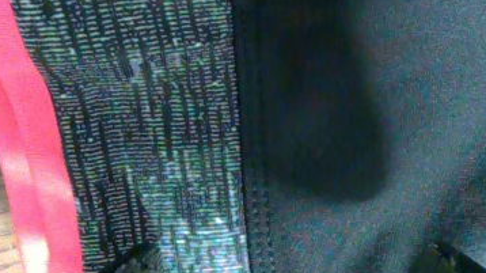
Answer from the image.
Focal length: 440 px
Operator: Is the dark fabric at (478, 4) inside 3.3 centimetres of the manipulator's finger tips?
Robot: nope
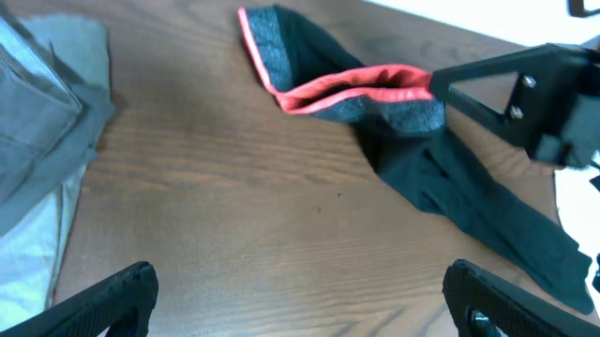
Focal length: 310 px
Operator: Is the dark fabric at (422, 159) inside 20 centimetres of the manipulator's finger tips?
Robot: nope
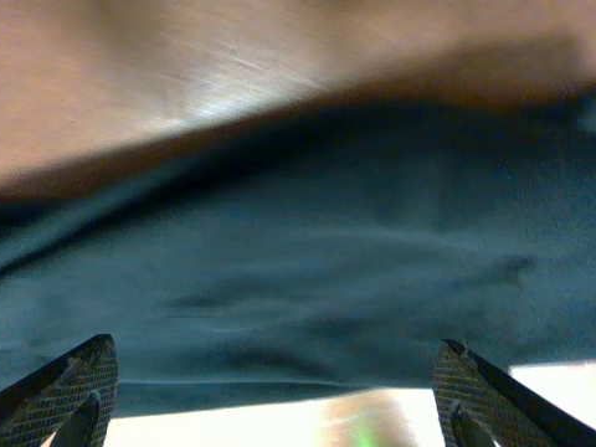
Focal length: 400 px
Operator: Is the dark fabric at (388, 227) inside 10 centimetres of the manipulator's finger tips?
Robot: yep
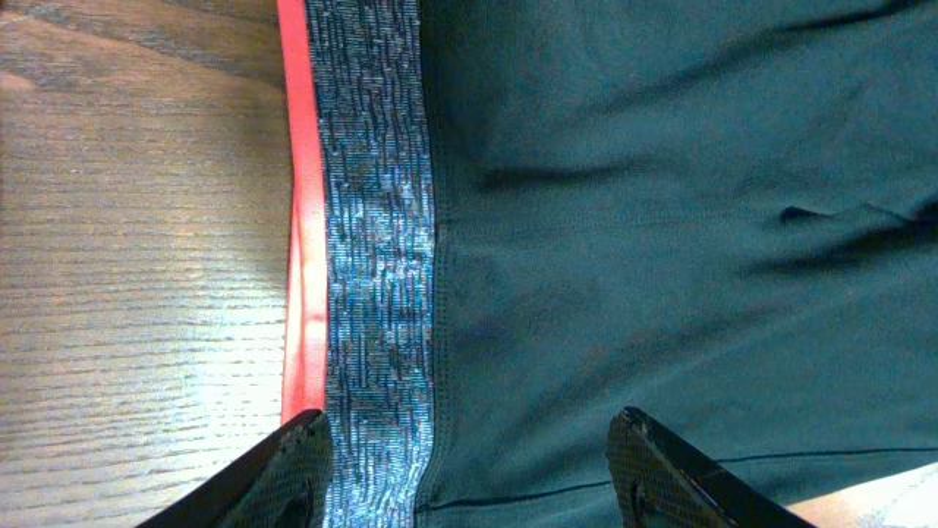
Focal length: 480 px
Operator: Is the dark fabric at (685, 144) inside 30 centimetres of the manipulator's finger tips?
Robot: yep
